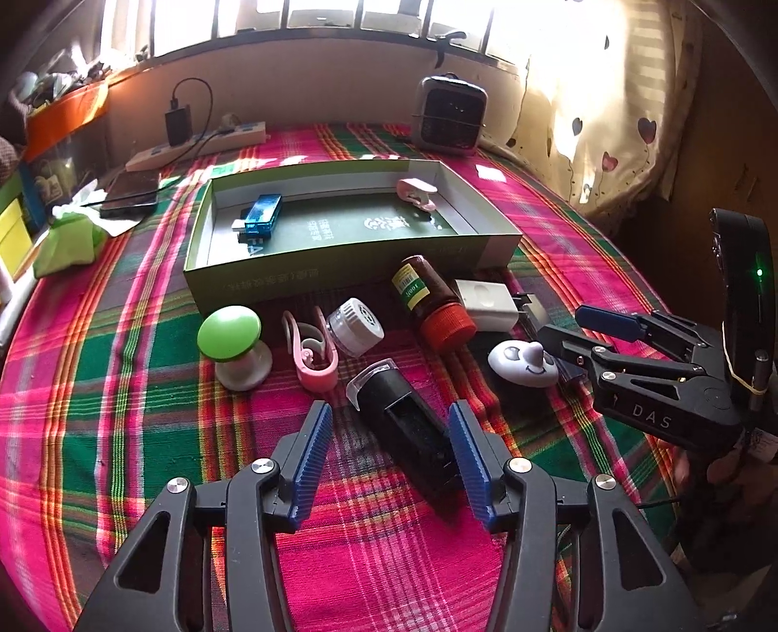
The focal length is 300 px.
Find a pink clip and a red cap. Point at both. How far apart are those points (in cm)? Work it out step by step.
Pink clip: at (317, 341), depth ≈ 15.3 cm
Red cap: at (450, 327), depth ≈ 15.6 cm
Offset across the image ≈ 7.0 cm
Depth offset = 15.6 - 15.3 = 0.3 cm
Total distance = sqrt(offset across the image^2 + depth offset^2) = sqrt(7.0^2 + 0.3^2) = 7.0 cm
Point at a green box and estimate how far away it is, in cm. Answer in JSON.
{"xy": [344, 229], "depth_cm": 24.1}
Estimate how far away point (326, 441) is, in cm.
10.8
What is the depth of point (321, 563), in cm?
9.7
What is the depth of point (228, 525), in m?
0.051
